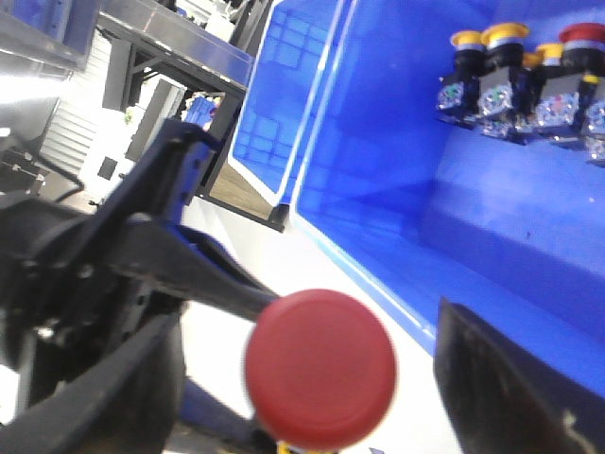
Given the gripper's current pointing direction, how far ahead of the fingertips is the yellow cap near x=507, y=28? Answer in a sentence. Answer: The remaining forward travel before the fingers are even with the yellow cap near x=507, y=28 is 34 cm.
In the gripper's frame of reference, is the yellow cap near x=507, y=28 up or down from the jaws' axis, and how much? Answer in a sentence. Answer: The gripper's vertical error to the yellow cap near x=507, y=28, expressed in its own frame, is 8 cm up.
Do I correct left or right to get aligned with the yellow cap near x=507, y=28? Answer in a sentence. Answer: To line up with the yellow cap near x=507, y=28, the gripper must shift right.
